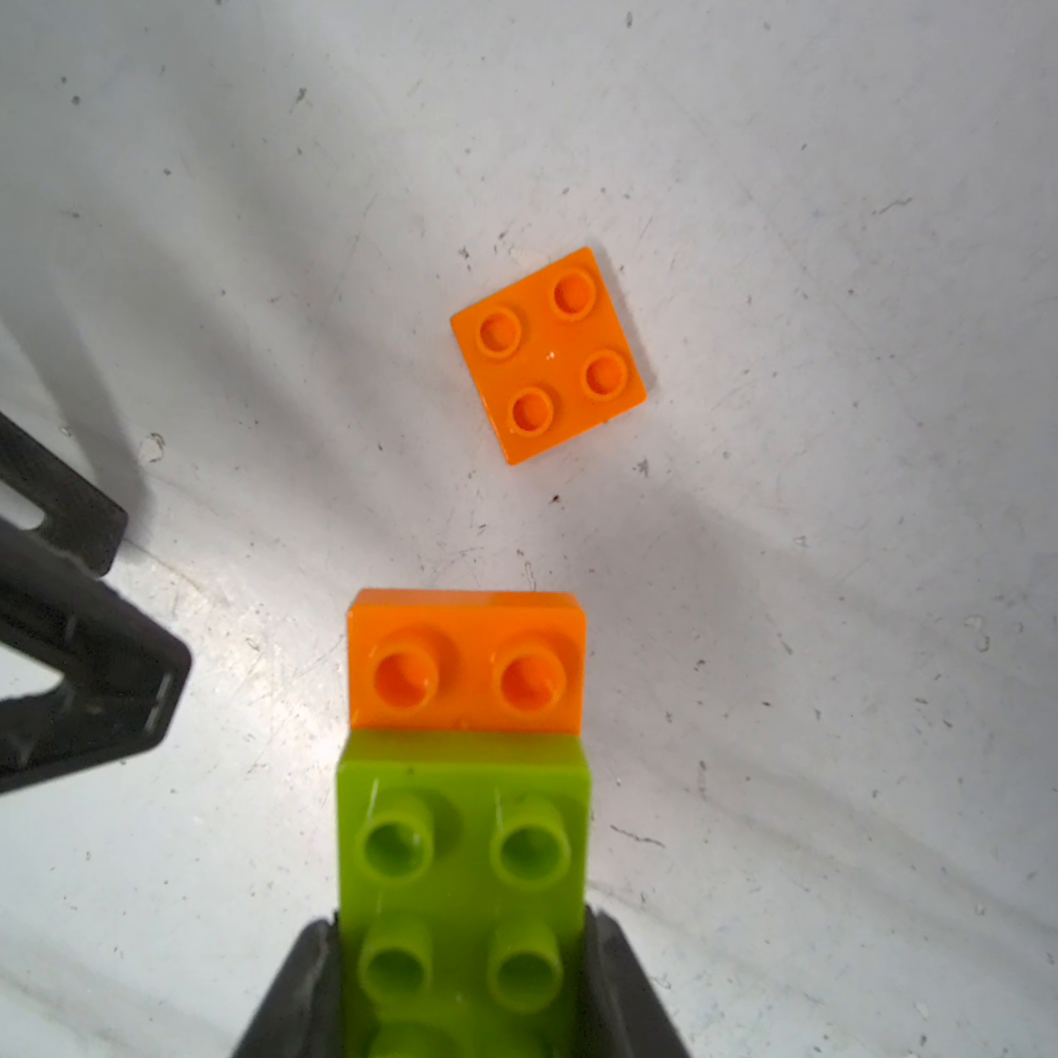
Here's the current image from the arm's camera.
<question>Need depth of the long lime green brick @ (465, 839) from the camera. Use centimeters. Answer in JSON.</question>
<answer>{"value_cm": 8.2}</answer>
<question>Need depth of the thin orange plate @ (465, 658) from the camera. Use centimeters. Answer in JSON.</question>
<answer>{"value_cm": 8.9}</answer>
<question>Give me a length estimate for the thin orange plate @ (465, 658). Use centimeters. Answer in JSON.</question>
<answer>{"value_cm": 3.1}</answer>
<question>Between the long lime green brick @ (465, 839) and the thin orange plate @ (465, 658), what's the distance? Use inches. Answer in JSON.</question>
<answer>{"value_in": 0.8}</answer>
